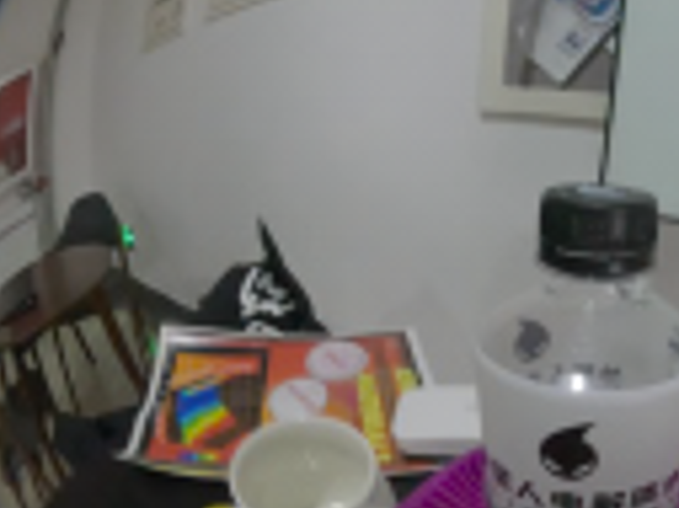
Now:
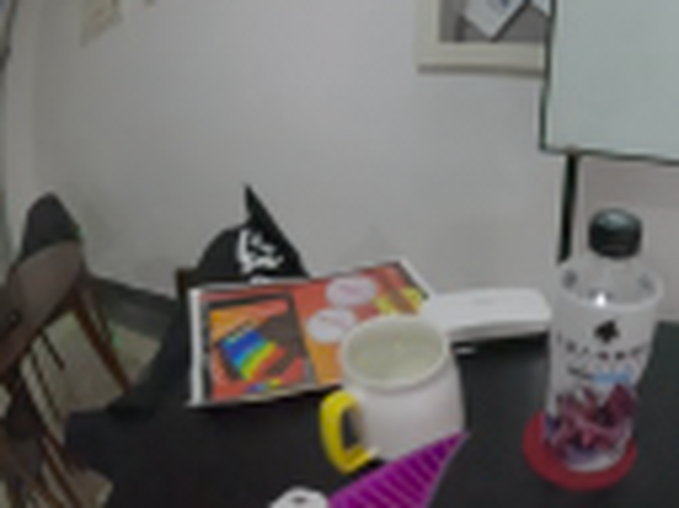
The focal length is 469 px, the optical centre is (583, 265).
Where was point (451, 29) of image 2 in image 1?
[517, 72]
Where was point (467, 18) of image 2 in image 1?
[535, 61]
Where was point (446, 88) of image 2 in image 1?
[509, 138]
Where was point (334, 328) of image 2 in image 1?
[298, 404]
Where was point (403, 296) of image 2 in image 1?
[393, 377]
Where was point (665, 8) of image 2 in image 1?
out of view
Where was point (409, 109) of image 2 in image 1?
[468, 158]
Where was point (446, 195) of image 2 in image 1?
[504, 256]
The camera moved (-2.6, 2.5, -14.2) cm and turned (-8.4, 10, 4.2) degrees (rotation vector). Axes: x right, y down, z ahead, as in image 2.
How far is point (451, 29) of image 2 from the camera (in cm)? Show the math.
Match in image 1: (517, 72)
Lens distortion: too large to triangulate
Depth ~ 101.2 cm
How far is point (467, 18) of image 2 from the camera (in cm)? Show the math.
Match in image 1: (535, 61)
Lens distortion: too large to triangulate
Depth ~ 99.9 cm
